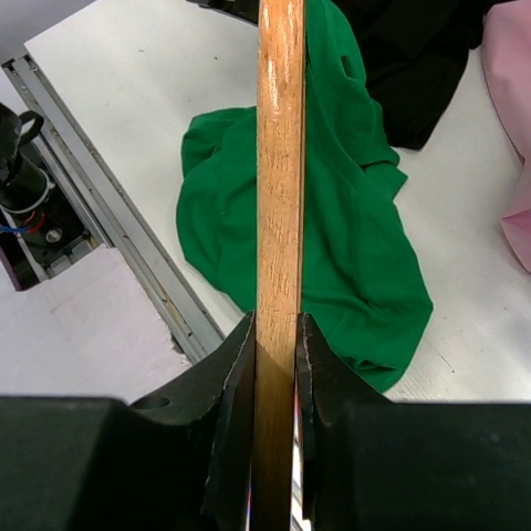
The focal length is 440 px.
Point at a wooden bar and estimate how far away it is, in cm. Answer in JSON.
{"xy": [282, 58], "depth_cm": 9.9}
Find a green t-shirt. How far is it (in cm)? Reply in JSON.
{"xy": [363, 292], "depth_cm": 42.0}
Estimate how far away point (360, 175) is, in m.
0.420
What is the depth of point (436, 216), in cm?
47.5
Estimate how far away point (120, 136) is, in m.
0.577
